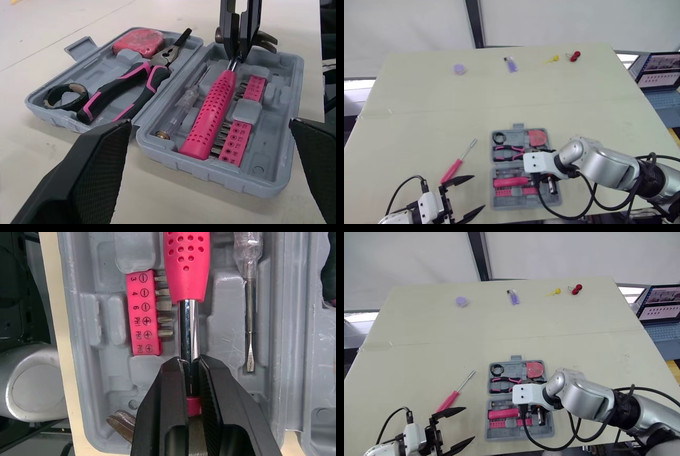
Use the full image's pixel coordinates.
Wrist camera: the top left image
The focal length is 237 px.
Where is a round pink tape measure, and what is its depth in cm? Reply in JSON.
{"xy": [138, 40], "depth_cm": 32.1}
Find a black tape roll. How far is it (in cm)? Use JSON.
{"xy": [50, 98], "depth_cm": 23.4}
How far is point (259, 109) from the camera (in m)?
0.215
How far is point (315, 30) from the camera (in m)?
0.400
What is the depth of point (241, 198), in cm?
16.5
